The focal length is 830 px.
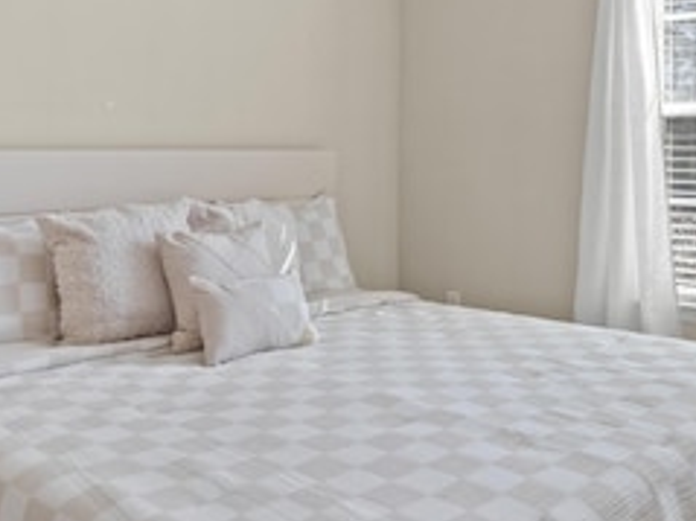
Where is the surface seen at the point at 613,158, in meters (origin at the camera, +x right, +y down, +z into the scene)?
(1.09, -0.43, 3.32)

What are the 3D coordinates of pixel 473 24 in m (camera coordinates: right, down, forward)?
(0.61, -1.15, 3.90)

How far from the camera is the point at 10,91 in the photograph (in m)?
2.91

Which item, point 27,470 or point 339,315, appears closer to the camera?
point 27,470

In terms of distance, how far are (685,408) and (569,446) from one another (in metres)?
0.42

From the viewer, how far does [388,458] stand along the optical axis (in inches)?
67.6

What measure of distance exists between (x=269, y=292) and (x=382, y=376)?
500mm

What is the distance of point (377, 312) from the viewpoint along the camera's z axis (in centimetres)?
318

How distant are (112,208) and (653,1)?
7.55 feet

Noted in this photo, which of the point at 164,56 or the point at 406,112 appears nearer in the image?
the point at 164,56

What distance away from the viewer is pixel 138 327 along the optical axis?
2.62 m

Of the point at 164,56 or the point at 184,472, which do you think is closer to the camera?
the point at 184,472

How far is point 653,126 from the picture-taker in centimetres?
326

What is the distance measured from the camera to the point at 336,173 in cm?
400

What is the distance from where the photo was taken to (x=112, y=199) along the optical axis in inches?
123

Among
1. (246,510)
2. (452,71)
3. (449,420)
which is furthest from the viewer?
(452,71)

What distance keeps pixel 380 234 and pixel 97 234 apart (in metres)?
1.91

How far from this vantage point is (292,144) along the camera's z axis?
3.82 m

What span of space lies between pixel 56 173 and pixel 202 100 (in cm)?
74

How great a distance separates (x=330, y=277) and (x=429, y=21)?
1495mm

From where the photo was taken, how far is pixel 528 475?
162 cm

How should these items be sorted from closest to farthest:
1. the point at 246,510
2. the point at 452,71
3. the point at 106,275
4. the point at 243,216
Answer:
the point at 246,510 → the point at 106,275 → the point at 243,216 → the point at 452,71

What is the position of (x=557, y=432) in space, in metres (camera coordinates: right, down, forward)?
(0.46, 0.37, 1.85)
